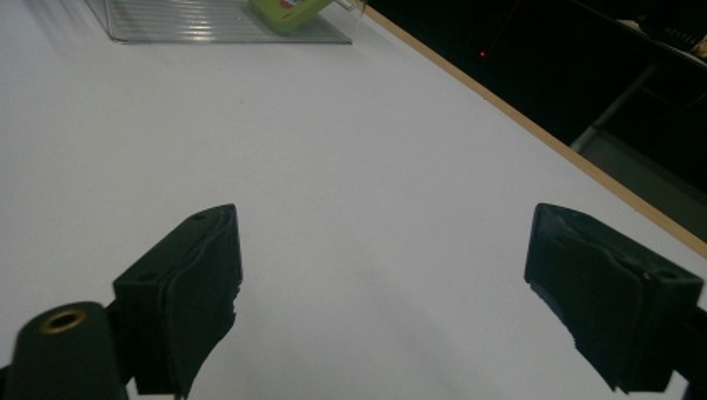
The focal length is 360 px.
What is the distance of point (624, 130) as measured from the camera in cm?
143.7

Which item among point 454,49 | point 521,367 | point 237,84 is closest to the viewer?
point 521,367

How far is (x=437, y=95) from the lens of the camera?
404 millimetres

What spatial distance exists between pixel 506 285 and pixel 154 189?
21.3 cm

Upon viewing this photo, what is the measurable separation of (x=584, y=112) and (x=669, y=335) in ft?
5.625

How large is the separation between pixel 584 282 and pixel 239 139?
0.216 meters

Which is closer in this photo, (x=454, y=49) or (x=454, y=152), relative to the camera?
(x=454, y=152)

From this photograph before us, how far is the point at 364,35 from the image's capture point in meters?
0.461

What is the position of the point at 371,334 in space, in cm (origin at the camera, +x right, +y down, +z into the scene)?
(0.9, 6.5, 17.4)

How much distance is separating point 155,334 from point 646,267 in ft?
0.281

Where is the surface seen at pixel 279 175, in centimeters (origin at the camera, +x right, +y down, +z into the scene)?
(-4.7, -1.5, 23.0)

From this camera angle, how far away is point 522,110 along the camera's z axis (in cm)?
157.4

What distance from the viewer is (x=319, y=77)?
13.43 inches

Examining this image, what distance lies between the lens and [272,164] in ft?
0.773

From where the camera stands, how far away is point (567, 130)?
154.2 centimetres

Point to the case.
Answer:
(287, 12)

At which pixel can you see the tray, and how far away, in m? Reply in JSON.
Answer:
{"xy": [207, 27], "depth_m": 0.334}

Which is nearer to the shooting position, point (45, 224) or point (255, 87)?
point (45, 224)

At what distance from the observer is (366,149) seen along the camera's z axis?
283 mm
